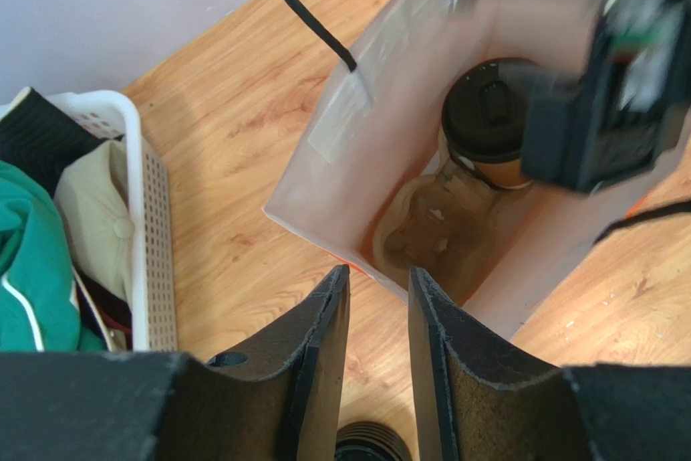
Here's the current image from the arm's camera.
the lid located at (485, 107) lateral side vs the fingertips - Right.
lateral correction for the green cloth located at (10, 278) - Left.
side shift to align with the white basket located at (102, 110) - 25.9 cm left.
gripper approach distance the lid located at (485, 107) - 19.5 cm.
